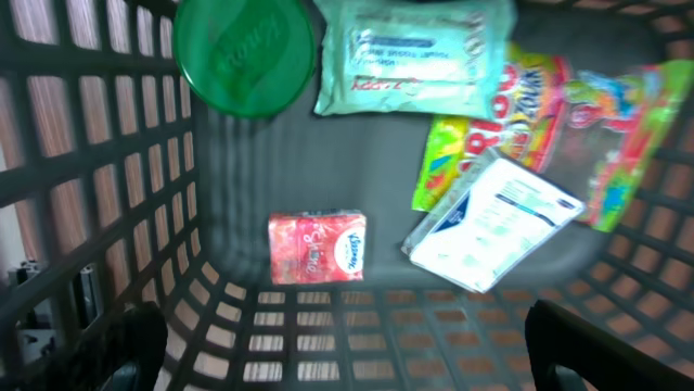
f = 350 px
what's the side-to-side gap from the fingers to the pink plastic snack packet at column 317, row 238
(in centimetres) Left 2.4 centimetres.
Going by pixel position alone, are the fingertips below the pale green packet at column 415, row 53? Yes.
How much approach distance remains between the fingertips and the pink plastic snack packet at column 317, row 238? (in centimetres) 15.9 centimetres.
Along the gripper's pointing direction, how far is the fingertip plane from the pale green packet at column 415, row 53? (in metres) 0.173 metres.
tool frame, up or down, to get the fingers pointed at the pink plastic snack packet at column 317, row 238 Down.
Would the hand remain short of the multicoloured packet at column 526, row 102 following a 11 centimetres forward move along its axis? Yes.
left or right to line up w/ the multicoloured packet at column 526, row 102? Right.
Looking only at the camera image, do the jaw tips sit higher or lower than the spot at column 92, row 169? Lower.
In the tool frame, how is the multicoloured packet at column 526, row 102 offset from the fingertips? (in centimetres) Right 12.4 centimetres / up 2.3 centimetres / forward 17.9 centimetres.
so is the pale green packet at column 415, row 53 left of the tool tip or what No.
